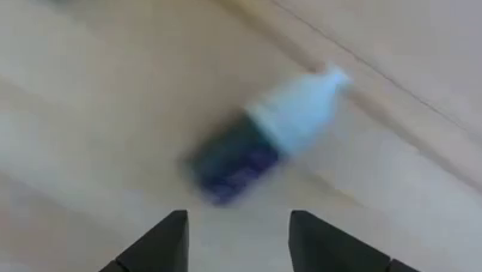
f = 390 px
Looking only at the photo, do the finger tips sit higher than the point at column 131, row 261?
Yes
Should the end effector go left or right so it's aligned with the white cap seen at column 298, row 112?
Right
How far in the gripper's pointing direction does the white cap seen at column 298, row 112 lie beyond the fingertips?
About 17 millimeters
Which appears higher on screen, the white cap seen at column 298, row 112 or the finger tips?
The white cap seen at column 298, row 112
